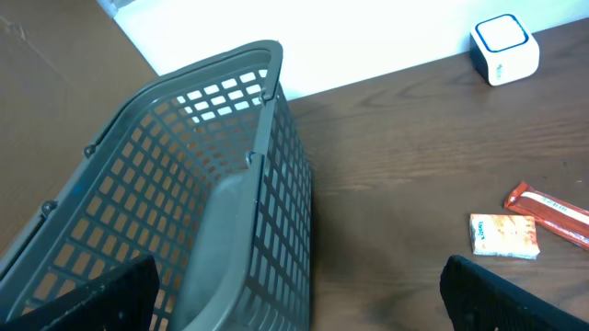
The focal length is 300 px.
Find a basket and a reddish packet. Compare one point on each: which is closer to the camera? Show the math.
Basket: at (187, 189), depth ≈ 58.6 cm
Reddish packet: at (561, 217), depth ≈ 38.0 cm
Depths: 38.0 < 58.6
Closer: reddish packet
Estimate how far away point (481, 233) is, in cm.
39.6
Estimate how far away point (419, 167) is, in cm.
53.3
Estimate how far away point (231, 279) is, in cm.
20.1
